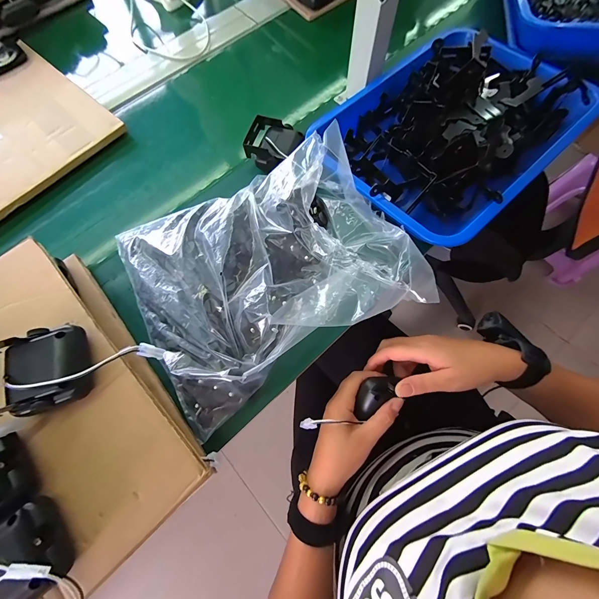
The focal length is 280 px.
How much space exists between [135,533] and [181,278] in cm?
25.0

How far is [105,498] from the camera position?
0.819 ft

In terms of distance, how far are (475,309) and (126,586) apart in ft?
5.257

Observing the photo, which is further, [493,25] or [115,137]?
[493,25]

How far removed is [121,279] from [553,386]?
0.551 meters

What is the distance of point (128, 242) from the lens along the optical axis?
1.245 feet

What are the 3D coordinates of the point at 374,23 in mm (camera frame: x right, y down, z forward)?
(101, -371, 382)

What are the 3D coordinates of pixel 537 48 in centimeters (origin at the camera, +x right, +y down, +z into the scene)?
(37.9, -40.0, 45.2)

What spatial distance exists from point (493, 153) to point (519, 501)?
369 mm

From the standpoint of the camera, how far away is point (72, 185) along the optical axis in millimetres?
443

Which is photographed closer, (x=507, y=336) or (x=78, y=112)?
(x=507, y=336)

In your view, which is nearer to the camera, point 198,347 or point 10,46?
point 198,347

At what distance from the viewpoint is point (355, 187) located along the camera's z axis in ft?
1.195

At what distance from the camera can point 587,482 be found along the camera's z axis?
0.643 feet

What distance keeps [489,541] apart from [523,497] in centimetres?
4.4

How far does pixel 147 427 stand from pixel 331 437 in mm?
190

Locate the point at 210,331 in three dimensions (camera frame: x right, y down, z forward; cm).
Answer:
(-10.2, 3.7, 32.4)

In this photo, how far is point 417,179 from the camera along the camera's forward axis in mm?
390

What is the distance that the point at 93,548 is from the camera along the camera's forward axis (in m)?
0.236

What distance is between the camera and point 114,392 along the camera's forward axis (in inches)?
10.67

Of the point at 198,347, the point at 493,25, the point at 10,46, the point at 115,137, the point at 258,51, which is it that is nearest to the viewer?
the point at 198,347

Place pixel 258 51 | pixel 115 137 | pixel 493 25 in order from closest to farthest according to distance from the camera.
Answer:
1. pixel 115 137
2. pixel 493 25
3. pixel 258 51

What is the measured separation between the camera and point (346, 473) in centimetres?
30.3
